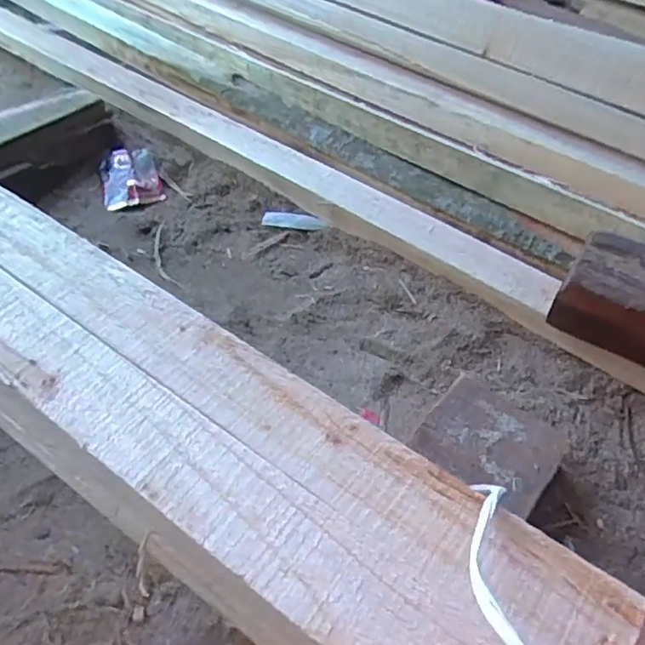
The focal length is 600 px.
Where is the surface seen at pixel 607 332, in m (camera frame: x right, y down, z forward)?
(0.295, 0.010, 0.623)

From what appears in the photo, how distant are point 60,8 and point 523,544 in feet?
4.013

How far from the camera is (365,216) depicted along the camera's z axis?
80.9cm

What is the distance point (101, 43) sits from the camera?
107.4cm

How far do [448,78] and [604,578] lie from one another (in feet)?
2.538

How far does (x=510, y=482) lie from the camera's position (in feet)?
1.787

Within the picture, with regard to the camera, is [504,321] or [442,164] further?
[442,164]

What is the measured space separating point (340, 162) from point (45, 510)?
59.0 centimetres

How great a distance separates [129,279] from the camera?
1.555 ft

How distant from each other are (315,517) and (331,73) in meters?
0.851

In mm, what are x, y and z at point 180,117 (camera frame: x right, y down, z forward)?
(-232, -337, 984)

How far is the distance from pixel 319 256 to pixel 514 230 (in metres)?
0.260

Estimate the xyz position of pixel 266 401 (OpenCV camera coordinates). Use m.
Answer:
(-0.037, 0.052, 0.400)

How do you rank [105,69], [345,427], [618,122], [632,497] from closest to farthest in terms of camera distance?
1. [345,427]
2. [632,497]
3. [618,122]
4. [105,69]

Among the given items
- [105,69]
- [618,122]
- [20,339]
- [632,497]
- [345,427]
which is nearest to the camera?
[345,427]

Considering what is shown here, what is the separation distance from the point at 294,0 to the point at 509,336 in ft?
2.456

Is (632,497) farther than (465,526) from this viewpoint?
Yes

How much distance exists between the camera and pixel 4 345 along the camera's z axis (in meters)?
0.427

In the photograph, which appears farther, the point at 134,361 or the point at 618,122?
the point at 618,122

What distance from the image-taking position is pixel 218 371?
16.33 inches

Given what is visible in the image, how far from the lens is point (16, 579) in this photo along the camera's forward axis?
0.555 meters

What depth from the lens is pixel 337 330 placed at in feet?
2.459

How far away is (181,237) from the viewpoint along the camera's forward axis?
87.0cm
